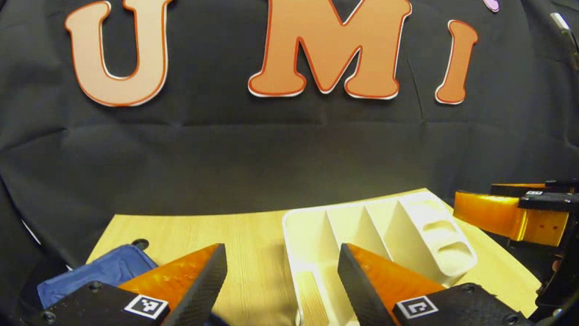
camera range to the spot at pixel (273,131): 579 millimeters
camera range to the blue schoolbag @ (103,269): 329 millimeters
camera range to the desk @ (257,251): 584 millimeters
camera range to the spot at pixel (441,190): 813 millimeters
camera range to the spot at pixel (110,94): 428 millimeters
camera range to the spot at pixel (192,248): 575 millimeters
